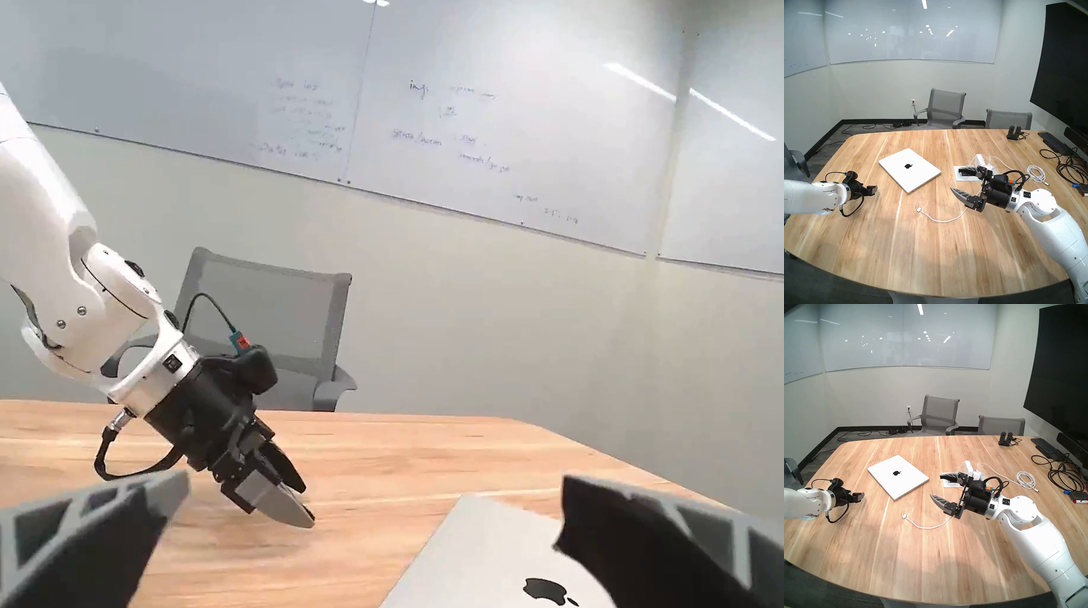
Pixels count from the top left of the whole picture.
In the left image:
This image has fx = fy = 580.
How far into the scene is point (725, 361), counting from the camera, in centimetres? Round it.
266 centimetres.

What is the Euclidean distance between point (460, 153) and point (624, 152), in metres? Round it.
1.01 metres.

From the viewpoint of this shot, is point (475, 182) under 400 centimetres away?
Yes.

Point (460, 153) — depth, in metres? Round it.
2.45 metres.

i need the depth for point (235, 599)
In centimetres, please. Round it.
39 centimetres.

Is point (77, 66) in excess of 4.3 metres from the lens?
No.

